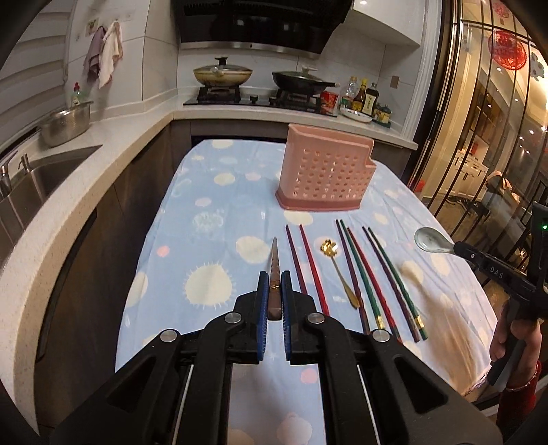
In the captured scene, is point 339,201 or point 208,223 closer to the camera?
point 208,223

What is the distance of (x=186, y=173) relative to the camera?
43.9 centimetres

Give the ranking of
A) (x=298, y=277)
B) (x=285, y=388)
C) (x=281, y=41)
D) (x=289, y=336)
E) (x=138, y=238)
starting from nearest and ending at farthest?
1. (x=289, y=336)
2. (x=285, y=388)
3. (x=298, y=277)
4. (x=138, y=238)
5. (x=281, y=41)

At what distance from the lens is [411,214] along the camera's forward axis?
18.30 inches

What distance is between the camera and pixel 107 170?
320 mm

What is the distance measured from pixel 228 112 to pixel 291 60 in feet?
2.51

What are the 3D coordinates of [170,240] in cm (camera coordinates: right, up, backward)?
(-15.6, -2.7, -28.9)

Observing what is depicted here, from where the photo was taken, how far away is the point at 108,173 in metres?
0.32

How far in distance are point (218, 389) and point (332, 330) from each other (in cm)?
4.2

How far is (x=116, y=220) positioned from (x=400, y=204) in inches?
28.28

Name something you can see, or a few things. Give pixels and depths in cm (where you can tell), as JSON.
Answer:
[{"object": "slim brown wooden chopstick", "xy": [274, 274]}, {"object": "desk", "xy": [206, 192], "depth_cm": 39.2}]

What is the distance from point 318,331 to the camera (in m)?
0.07

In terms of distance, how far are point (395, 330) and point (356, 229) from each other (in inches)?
8.09

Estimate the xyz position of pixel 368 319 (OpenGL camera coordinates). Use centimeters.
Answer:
(12.1, -12.6, -23.3)

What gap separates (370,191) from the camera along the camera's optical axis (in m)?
0.51

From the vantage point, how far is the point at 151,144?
0.57 meters

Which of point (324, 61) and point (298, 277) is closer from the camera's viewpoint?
point (298, 277)

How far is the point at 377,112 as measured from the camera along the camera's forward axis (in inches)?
45.45
